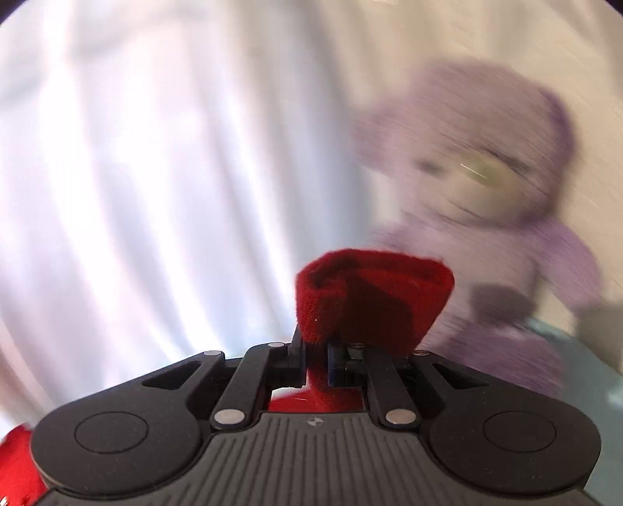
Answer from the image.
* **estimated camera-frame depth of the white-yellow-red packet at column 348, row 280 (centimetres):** Not visible.
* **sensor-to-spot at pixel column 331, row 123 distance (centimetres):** 42.3
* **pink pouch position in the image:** No pink pouch visible.
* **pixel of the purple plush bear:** column 487, row 202
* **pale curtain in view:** Yes.
